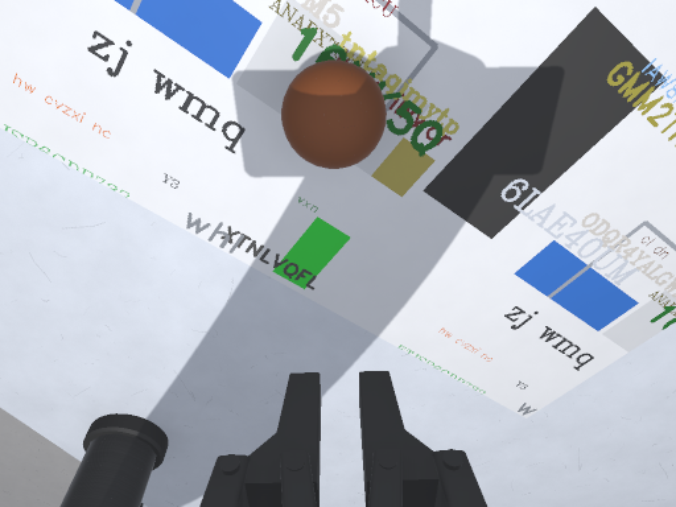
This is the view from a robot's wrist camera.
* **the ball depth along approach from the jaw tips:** 18.0 centimetres
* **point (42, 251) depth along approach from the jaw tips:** 25.9 centimetres
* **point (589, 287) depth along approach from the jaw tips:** 24.6 centimetres
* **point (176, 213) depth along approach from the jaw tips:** 25.3 centimetres
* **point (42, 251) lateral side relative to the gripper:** left
